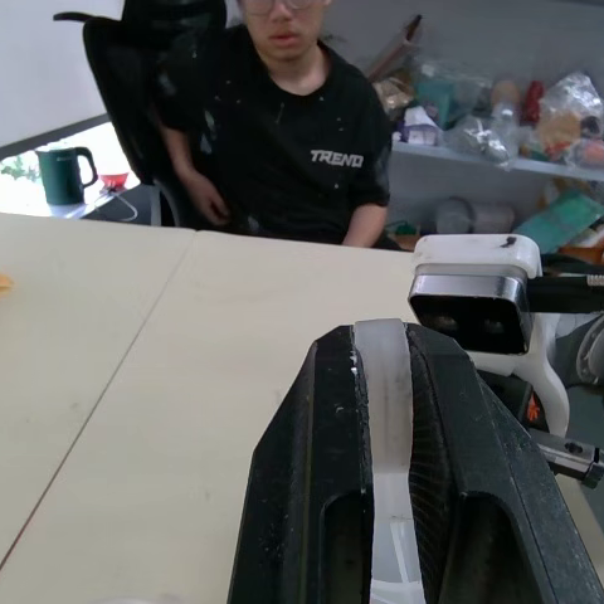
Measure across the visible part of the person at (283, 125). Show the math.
True span ≈ 47.9 cm
Edges: (161, 132), (389, 120)
Span in the image = √((389 - 161)² + (132 - 120)²) = 228 px
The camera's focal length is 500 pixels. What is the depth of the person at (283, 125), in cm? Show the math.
Distance = focal length · true span / span in the image = 500 · 47.9 / 228 = 105.0 cm
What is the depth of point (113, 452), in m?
0.353
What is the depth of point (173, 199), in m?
1.031
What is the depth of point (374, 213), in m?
1.065
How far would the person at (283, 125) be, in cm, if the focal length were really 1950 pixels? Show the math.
Distance = focal length · true span / span in the image = 1950 · 47.9 / 228 = 409.7 cm
